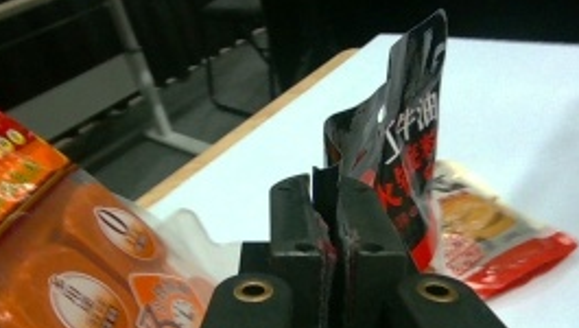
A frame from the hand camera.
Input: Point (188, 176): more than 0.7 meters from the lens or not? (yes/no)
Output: no
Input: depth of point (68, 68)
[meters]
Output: 1.805 meters
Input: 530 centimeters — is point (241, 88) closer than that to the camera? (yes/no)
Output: yes
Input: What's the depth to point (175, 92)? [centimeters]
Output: 241.4 centimeters
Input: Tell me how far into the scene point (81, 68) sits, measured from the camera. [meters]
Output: 1.802 meters
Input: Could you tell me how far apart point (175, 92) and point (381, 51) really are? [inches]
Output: 73.7 inches
